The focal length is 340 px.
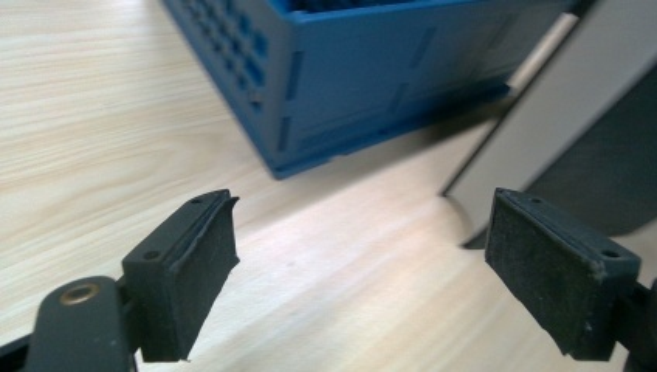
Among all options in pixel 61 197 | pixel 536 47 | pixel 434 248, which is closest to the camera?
pixel 61 197

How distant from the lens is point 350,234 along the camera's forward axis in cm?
18.9

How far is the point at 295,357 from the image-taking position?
147 millimetres

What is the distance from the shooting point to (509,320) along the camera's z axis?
0.592 feet

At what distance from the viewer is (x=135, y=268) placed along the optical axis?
0.207 ft

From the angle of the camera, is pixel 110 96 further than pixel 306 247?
Yes

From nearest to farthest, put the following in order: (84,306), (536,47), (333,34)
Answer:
(84,306) → (333,34) → (536,47)

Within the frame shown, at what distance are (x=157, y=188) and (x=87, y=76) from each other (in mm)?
98

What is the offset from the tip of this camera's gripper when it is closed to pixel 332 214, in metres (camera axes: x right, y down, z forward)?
(-0.008, 0.009, 0.080)

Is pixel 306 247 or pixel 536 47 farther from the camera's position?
pixel 536 47

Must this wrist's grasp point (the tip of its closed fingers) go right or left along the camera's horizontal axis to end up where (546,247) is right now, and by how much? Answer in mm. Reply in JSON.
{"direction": "right", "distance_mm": 38}

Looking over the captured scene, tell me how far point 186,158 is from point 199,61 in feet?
0.289

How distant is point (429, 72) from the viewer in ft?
0.685

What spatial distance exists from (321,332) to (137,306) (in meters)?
0.107

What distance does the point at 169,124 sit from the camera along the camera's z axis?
0.667ft

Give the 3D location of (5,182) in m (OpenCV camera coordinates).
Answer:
(-0.156, -0.002, 0.161)

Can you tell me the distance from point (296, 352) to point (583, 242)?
4.76 inches

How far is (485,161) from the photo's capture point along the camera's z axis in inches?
7.60

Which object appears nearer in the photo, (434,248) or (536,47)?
(434,248)

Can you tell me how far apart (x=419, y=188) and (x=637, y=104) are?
0.115 m

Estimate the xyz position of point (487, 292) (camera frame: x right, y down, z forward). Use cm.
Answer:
(8.9, 5.9, 18.8)

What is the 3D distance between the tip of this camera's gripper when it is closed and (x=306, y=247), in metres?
0.073

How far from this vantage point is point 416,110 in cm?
24.3

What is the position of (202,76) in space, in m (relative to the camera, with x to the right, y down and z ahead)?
(-0.088, -0.076, 0.234)

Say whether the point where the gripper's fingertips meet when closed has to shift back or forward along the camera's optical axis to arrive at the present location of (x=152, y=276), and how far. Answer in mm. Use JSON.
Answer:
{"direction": "back", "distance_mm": 51}

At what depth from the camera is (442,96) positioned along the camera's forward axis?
25.0 cm
